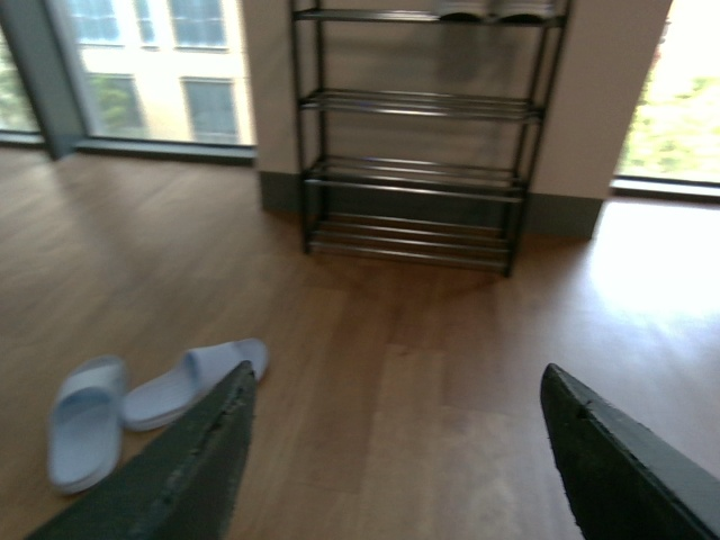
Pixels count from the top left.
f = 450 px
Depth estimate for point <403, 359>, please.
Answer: 0.789m
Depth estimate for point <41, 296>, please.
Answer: 0.908m
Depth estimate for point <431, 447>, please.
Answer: 0.646m
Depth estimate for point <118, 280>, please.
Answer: 0.955m
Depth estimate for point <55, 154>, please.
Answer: 1.527m
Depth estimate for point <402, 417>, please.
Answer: 0.686m
